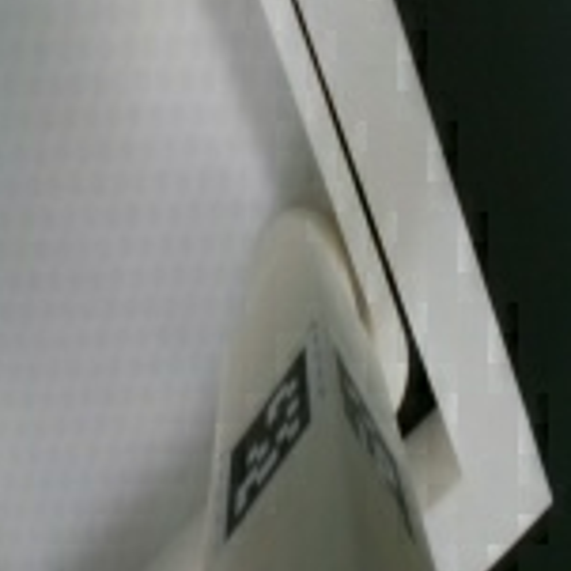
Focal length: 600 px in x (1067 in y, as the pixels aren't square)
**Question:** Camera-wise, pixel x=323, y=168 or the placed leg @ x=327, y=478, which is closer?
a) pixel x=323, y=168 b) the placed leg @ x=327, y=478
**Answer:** b)

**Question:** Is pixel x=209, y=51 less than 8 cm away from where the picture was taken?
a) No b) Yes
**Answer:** a)

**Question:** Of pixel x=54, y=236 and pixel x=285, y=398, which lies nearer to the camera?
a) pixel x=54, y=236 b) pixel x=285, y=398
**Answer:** b)

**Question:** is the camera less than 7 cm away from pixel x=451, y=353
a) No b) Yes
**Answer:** a)

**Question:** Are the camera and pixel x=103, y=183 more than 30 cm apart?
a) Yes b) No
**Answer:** b)

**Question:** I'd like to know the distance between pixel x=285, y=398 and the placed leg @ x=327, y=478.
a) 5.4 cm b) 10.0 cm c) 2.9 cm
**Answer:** c)

